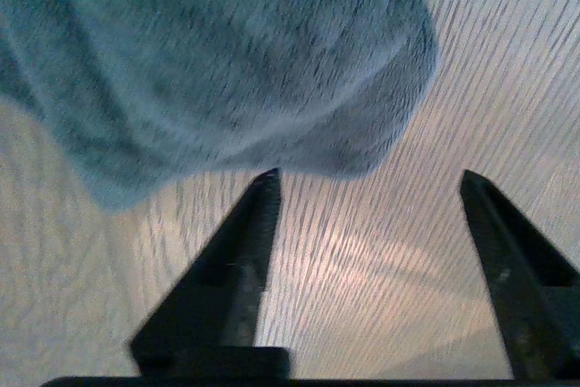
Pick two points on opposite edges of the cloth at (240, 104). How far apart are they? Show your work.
Physical span: about 18.1 cm
Endpoints: (20, 104), (417, 104)
Apparent span = 417 - 20 = 397 px
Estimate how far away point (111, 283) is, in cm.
23.2
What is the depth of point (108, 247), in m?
0.212
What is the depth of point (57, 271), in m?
0.221
